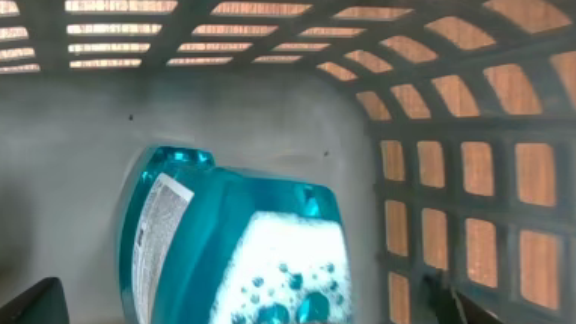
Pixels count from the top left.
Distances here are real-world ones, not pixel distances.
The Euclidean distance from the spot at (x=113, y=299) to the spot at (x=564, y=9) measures 19.2cm.
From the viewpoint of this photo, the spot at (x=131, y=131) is 20.4cm away.
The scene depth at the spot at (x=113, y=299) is 20.8cm.
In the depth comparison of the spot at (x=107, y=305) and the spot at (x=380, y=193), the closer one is the spot at (x=107, y=305).
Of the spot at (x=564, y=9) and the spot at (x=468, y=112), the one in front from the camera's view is the spot at (x=564, y=9).
